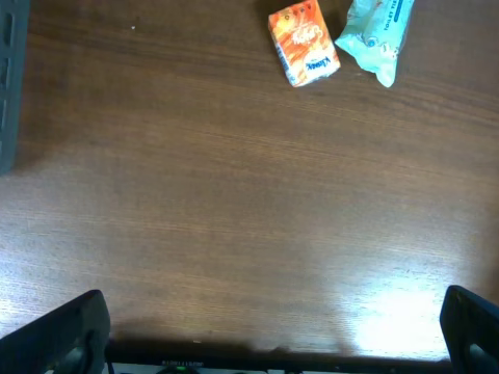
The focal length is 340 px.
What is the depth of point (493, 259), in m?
0.442
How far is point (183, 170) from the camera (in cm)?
36.8
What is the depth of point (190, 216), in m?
0.376
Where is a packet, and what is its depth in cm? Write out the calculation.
Position in the image: (372, 37)
Edge pixels: (344, 30), (402, 44)
Apparent size = √((402 − 344)² + (44 − 30)²) = 60 px
Real size ≈ 6.2 cm
Depth = focal length × real size / apparent size = 340 × 6.2 / 60 = 35.1 cm
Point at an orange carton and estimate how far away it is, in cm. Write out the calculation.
Position in the image: (298, 29)
Edge pixels: (277, 52), (327, 34)
Apparent size = √((327 − 277)² + (52 − 34)²) = 53 px
Real size ≈ 5.4 cm
Depth = focal length × real size / apparent size = 340 × 5.4 / 53 = 34.6 cm
